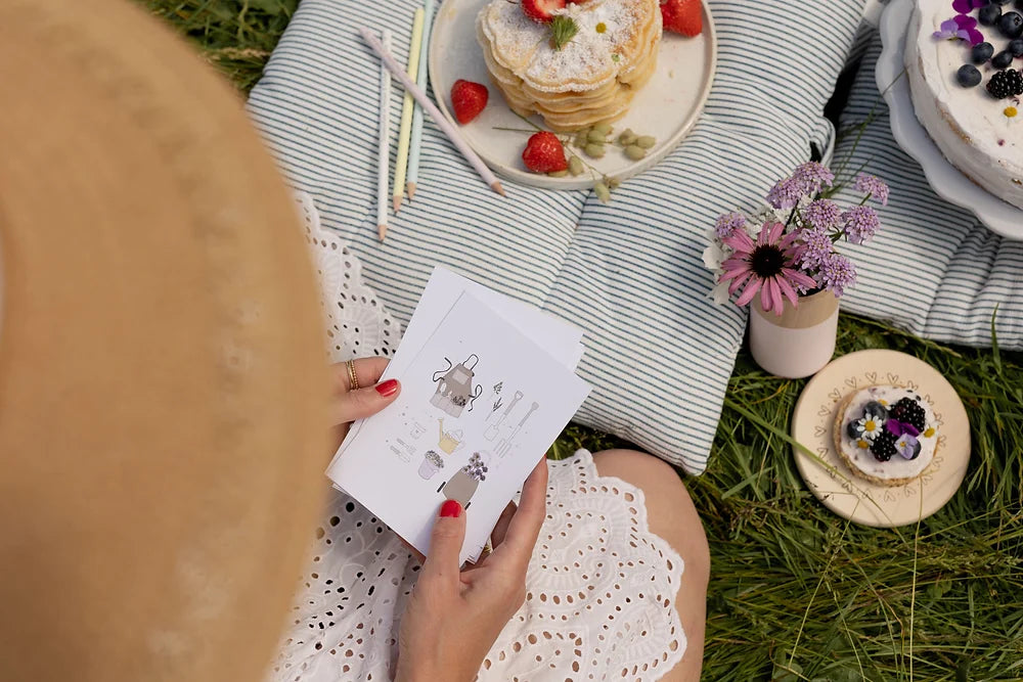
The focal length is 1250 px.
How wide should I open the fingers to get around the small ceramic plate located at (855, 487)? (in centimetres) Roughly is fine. ~14 cm.
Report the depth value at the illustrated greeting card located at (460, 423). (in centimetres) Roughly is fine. ~87 cm.
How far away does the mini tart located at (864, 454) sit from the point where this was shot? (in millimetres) ~986 mm.
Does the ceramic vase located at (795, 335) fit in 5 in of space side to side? Yes.
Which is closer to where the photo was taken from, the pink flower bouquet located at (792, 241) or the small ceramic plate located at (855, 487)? The pink flower bouquet.
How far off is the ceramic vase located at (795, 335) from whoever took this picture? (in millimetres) ~946 mm.
